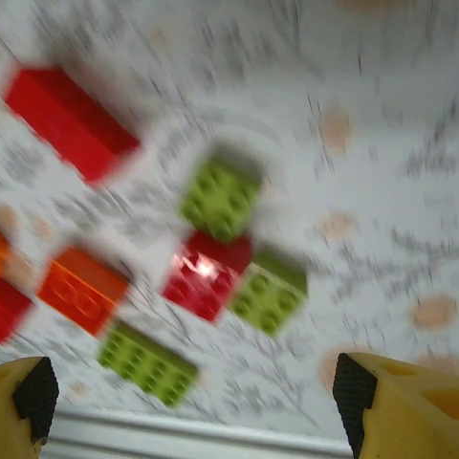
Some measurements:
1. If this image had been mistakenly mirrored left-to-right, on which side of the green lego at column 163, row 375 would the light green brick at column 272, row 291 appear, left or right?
left
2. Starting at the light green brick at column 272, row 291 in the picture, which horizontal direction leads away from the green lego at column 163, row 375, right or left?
right
